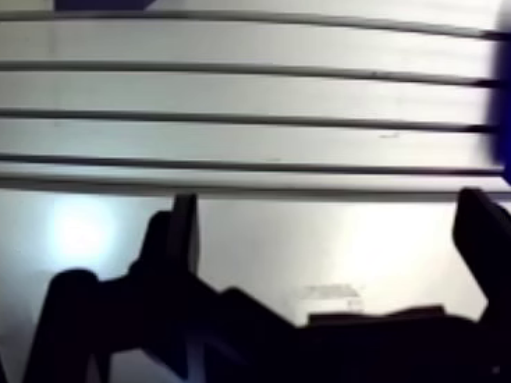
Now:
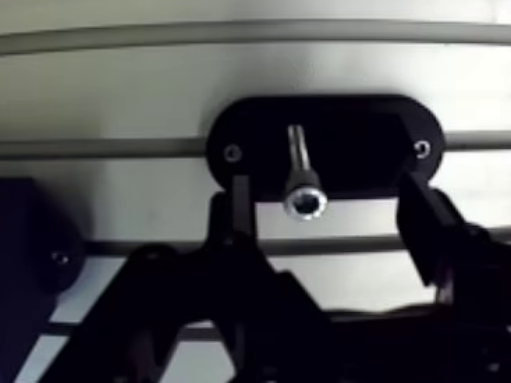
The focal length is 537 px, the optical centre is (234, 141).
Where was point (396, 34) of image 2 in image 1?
out of view
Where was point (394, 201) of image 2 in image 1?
out of view
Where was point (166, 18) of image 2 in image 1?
out of view
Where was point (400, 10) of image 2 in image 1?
out of view
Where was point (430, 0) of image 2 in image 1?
out of view
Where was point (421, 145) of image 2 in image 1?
out of view
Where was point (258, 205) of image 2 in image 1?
out of view
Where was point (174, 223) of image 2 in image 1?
out of view
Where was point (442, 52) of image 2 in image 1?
out of view
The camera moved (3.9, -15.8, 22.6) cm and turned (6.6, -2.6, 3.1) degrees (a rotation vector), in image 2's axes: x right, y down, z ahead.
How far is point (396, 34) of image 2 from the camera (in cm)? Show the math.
In image 1: out of view, so can't triangulate
Depth: about 22.5 cm
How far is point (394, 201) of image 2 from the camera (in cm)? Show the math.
In image 1: out of view, so can't triangulate
Depth: about 24.0 cm
